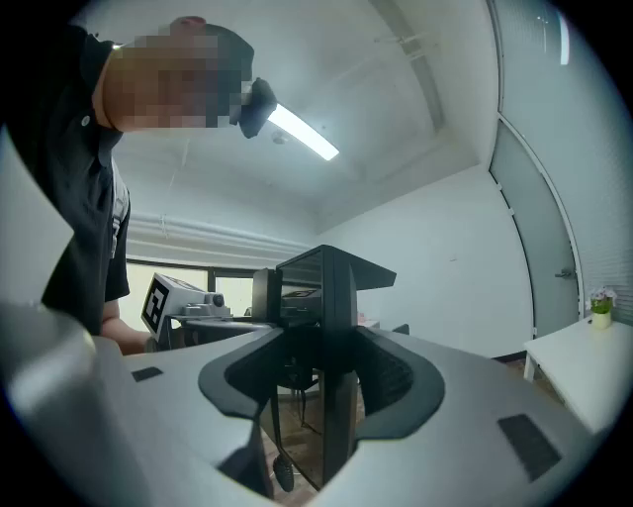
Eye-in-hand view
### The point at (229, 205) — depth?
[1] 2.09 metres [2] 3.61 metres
[1] 2.09 metres

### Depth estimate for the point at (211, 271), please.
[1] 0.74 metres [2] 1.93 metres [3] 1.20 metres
[2] 1.93 metres

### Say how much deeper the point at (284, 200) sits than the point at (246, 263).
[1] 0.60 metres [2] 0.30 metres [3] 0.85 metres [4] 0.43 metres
[1] 0.60 metres

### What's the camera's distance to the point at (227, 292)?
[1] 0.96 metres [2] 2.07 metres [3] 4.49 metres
[2] 2.07 metres

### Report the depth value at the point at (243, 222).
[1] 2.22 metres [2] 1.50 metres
[1] 2.22 metres

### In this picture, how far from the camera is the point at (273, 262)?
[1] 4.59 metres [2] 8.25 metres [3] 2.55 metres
[3] 2.55 metres

